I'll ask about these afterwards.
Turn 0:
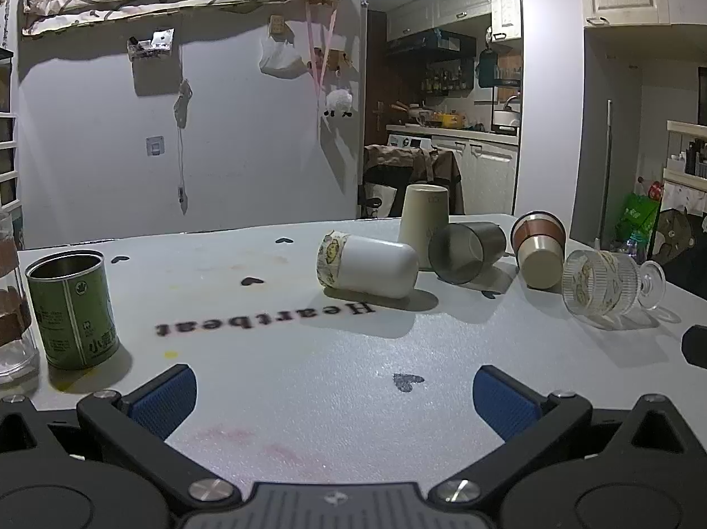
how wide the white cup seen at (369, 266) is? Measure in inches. I'd put it at 2.3 inches.
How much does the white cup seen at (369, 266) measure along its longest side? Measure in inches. My estimate is 4.2 inches.
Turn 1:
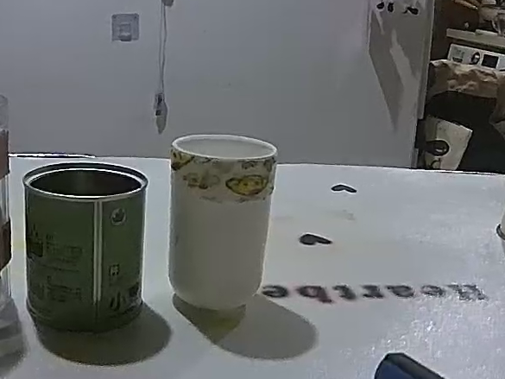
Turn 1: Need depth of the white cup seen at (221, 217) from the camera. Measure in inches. Somewhere near 14.5 inches.
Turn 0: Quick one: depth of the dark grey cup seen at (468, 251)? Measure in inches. Looks like 19.1 inches.
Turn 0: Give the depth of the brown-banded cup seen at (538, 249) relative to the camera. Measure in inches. Somewhere near 18.0 inches.
